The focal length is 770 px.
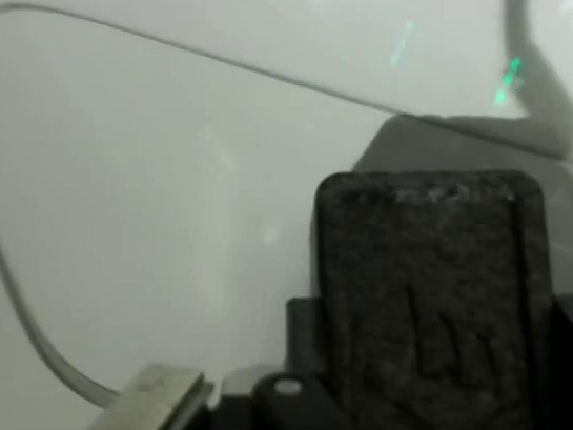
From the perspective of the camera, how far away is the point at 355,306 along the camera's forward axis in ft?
0.511

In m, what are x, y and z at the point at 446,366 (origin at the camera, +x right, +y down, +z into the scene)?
(0.032, 0.030, 0.151)

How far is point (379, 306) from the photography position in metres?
0.156

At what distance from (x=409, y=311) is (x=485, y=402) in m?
0.023

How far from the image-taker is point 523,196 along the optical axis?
0.167 meters

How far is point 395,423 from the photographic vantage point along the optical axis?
146 millimetres

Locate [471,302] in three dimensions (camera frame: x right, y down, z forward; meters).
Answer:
(0.038, 0.018, 0.157)

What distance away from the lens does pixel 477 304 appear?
0.156 meters

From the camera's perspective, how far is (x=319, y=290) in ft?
0.526

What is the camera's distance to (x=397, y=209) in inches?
6.46

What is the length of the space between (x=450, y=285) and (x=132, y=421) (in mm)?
75

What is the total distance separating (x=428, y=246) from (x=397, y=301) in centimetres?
1.4

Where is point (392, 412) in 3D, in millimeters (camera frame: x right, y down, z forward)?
(21, 38, 147)

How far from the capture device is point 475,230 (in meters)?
0.163

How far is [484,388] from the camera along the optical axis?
0.489ft
